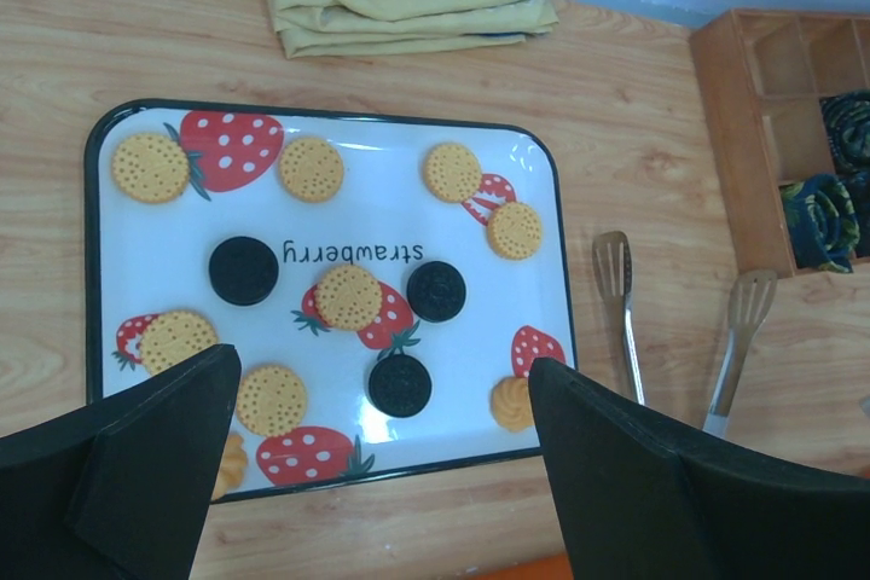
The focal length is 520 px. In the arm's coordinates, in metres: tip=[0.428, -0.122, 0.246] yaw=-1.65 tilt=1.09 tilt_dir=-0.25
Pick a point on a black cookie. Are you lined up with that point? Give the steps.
Black cookie: pixel (242, 262)
Going straight down, the gripper lands at: (284, 379)
Error right in the image: about -0.033 m
Error up in the image: about 0.078 m
Image right, in the arm's axes = (cos(yaw), sin(yaw)) = (cos(-1.65), sin(-1.65)) = (-0.079, -0.997)
Image up, in the arm's axes = (-sin(yaw), cos(yaw)) = (0.997, -0.079)
Move = error right * image right + error up * image up = -0.033 * (-0.079, -0.997) + 0.078 * (0.997, -0.079) = (0.080, 0.027) m
New position = tip + move = (0.428, -0.122) + (0.080, 0.027) = (0.508, -0.095) m
Length of the move = sqrt(0.080^2 + 0.027^2) = 0.084 m
Lined up (within 0.02 m)? 0.084 >= 0.02, so no
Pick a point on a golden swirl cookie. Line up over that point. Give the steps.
Golden swirl cookie: pixel (509, 398)
Going straight down, the gripper lands at: (284, 379)
Error right in the image: about 0.172 m
Error up in the image: about -0.010 m
Image right, in the arm's axes = (cos(yaw), sin(yaw)) = (cos(-1.65), sin(-1.65)) = (-0.079, -0.997)
Image up, in the arm's axes = (-sin(yaw), cos(yaw)) = (0.997, -0.079)
Move = error right * image right + error up * image up = 0.172 * (-0.079, -0.997) + (-0.010) * (0.997, -0.079) = (-0.024, -0.171) m
New position = tip + move = (0.428, -0.122) + (-0.024, -0.171) = (0.404, -0.293) m
Length of the move = sqrt((-0.024)^2 + (-0.171)^2) = 0.173 m
Lined up already (within 0.02 m)? 0.173 >= 0.02, so no
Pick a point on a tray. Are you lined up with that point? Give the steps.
Tray: pixel (149, 242)
Going straight down, the gripper lands at: (284, 379)
Error right in the image: about -0.093 m
Error up in the image: about 0.087 m
Image right, in the arm's axes = (cos(yaw), sin(yaw)) = (cos(-1.65), sin(-1.65)) = (-0.079, -0.997)
Image up, in the arm's axes = (-sin(yaw), cos(yaw)) = (0.997, -0.079)
Move = error right * image right + error up * image up = -0.093 * (-0.079, -0.997) + 0.087 * (0.997, -0.079) = (0.094, 0.086) m
New position = tip + move = (0.428, -0.122) + (0.094, 0.086) = (0.522, -0.036) m
Length of the move = sqrt(0.094^2 + 0.086^2) = 0.127 m
Lined up (within 0.02 m)? 0.127 >= 0.02, so no
